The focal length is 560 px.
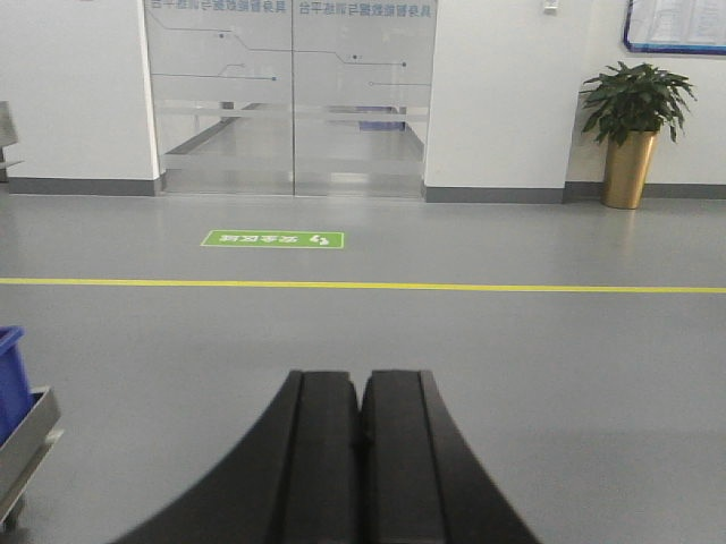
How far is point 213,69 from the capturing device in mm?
3745

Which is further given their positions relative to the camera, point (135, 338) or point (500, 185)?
point (500, 185)

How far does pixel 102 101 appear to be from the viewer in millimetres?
3749

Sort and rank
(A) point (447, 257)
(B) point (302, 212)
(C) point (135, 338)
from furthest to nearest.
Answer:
1. (B) point (302, 212)
2. (A) point (447, 257)
3. (C) point (135, 338)

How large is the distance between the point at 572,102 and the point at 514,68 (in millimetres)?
471

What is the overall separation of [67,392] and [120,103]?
2.596m

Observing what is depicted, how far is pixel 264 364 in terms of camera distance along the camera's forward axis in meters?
1.869

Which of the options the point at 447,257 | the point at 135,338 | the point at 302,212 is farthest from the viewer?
the point at 302,212

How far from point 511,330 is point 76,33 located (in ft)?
10.771

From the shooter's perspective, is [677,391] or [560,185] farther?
[560,185]

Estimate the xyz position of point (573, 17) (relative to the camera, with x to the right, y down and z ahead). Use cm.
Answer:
(142.5, -149.9, 365.2)

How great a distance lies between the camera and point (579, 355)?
1968 millimetres

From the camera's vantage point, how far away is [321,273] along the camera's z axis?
2.678 metres

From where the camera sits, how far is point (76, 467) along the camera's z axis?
4.451ft

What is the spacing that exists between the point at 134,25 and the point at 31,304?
6.948 ft

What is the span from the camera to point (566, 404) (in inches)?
66.58

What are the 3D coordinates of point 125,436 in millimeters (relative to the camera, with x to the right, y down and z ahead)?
(-616, 511, 1510)

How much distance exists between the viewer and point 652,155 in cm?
417.3

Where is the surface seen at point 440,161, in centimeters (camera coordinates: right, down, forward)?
(61.2, -60.8, 392.6)

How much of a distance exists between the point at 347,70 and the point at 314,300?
1985mm

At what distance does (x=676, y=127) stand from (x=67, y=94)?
14.024 ft

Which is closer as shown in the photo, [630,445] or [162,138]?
[630,445]

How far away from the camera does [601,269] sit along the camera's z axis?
2.843 meters
